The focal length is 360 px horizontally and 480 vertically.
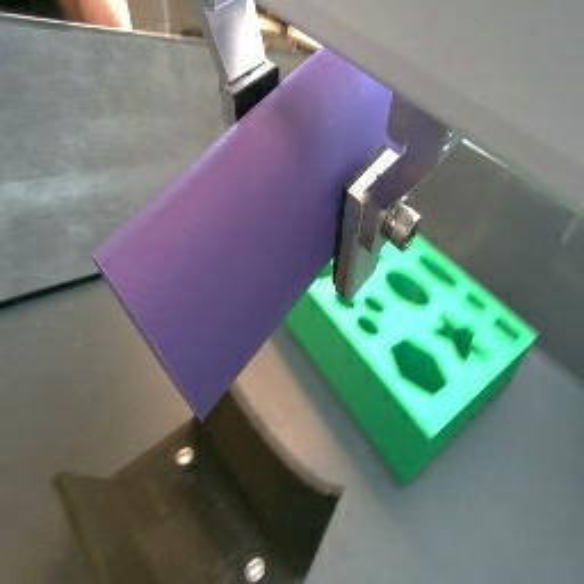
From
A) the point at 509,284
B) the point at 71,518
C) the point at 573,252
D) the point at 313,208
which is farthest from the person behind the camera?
the point at 509,284

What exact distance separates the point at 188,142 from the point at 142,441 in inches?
11.72

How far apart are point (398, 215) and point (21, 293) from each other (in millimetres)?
338

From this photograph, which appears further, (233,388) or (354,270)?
(233,388)

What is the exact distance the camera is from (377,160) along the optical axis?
12.2 cm

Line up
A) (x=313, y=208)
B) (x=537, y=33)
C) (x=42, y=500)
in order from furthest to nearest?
(x=42, y=500), (x=313, y=208), (x=537, y=33)

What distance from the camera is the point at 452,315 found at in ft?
1.277

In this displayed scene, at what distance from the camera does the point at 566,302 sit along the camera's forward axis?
0.457 m

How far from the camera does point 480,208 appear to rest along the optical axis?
0.511 m

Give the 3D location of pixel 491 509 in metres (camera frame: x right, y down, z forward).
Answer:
(0.176, 0.140, 0.301)

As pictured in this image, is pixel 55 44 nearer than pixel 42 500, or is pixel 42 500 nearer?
pixel 42 500

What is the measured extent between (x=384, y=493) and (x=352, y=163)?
0.229 meters

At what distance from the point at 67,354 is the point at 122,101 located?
9.12 inches

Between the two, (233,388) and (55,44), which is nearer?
(233,388)

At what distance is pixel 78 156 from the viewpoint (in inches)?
14.39

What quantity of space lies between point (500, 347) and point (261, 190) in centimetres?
35.2

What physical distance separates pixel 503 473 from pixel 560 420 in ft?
0.424

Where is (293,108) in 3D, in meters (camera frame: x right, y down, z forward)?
(0.003, -0.050, 0.130)

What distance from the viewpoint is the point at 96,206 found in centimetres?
36.9

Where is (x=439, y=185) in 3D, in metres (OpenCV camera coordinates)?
(0.235, -0.121, 0.541)

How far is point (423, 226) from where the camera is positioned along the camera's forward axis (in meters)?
0.560

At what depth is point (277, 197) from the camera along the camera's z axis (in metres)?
0.119

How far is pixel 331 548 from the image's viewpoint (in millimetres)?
248
